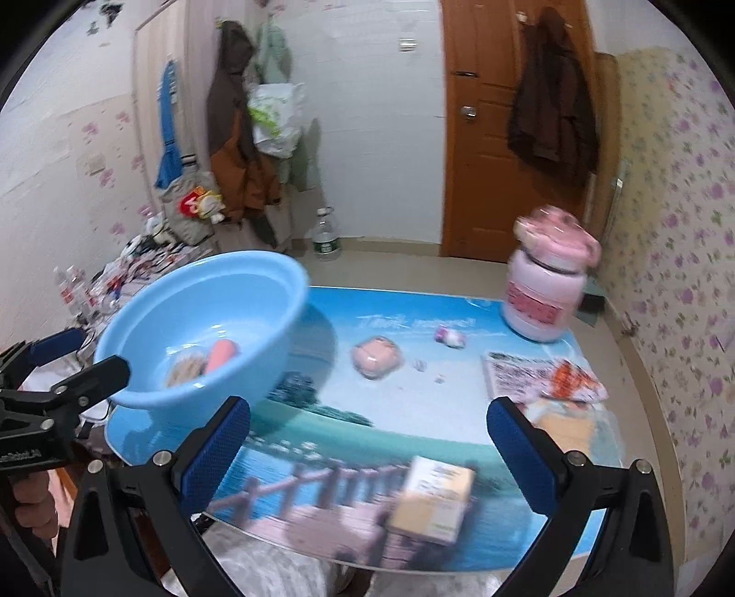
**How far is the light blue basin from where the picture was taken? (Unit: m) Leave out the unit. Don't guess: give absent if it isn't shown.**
0.343

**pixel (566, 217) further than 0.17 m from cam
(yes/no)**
Yes.

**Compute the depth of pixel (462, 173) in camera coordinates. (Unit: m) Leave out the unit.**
1.340

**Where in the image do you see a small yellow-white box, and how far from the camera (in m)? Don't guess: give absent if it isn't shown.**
(434, 498), 0.164 m

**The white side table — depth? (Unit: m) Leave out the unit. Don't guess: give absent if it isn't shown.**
absent

